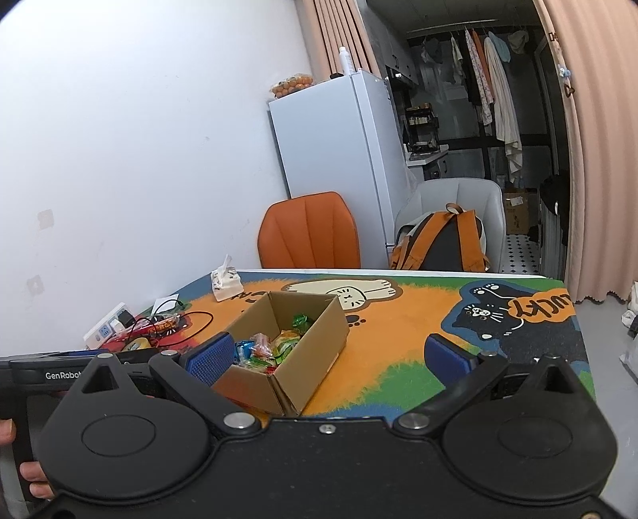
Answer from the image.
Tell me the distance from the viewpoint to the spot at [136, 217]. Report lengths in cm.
Approximately 88.7 centimetres
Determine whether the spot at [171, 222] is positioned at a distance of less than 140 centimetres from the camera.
Yes
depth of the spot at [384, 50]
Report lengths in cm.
Approximately 181.1 centimetres
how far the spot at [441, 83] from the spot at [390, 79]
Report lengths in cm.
Approximately 135.7 centimetres
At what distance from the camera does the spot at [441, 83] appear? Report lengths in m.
Approximately 2.816 metres
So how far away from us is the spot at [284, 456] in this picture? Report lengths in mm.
Approximately 46 millimetres
